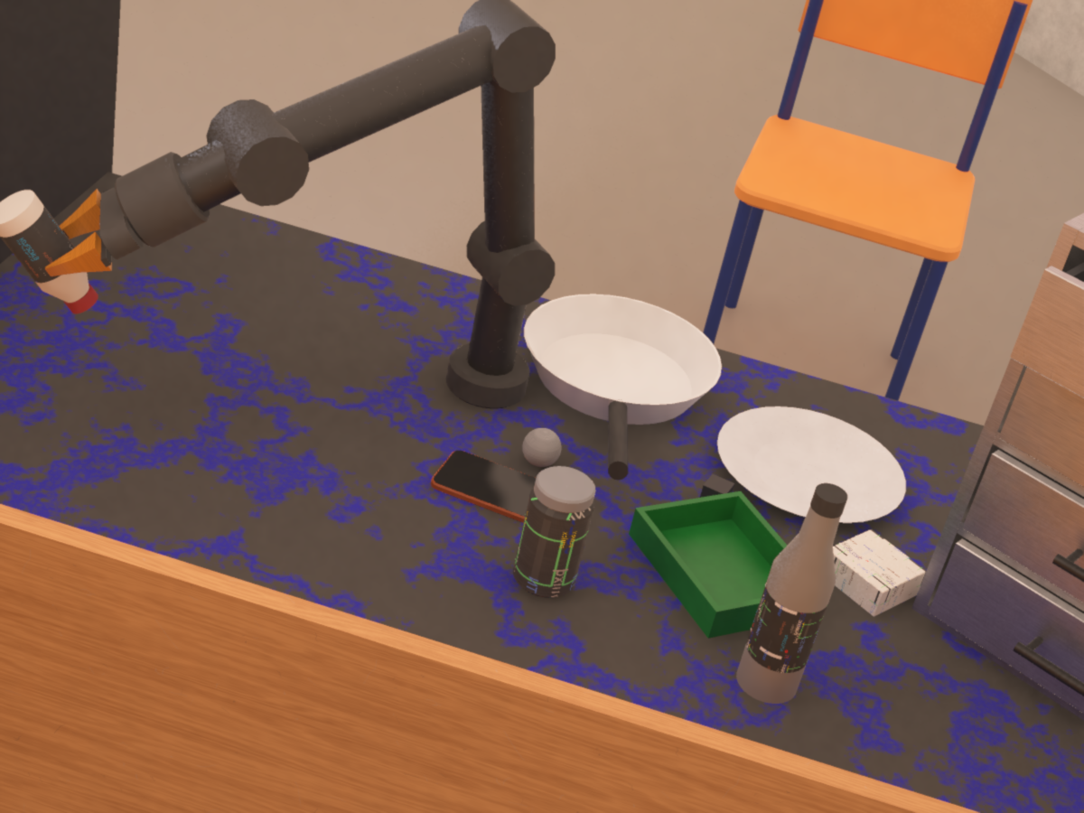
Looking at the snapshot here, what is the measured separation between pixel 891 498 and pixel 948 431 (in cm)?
21.7

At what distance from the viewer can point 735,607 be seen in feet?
5.556

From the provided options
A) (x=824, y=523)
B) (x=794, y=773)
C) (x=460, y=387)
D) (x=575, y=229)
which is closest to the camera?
(x=794, y=773)

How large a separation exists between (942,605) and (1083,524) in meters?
0.196

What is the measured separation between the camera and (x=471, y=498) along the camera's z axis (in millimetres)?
1809

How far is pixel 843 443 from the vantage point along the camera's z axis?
2.024 metres

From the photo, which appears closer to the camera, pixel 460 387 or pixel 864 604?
pixel 864 604

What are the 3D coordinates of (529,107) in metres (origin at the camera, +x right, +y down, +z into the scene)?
(-0.013, -0.308, 1.771)

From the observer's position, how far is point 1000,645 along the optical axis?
1.727m

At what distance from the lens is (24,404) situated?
1.814 m

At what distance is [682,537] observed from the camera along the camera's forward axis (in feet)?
5.991

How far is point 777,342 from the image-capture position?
371.9cm

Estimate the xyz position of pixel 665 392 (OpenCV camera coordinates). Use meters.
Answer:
(0.148, -0.017, 2.058)

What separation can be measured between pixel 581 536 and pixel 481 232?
408mm

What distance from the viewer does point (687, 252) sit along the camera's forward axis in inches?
157.19

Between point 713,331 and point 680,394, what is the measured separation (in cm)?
137.2

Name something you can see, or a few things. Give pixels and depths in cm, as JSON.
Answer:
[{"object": "bottle", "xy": [42, 248], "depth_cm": 159.1}, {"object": "ball", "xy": [541, 447], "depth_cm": 186.3}]

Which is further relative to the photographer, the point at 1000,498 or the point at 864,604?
the point at 864,604
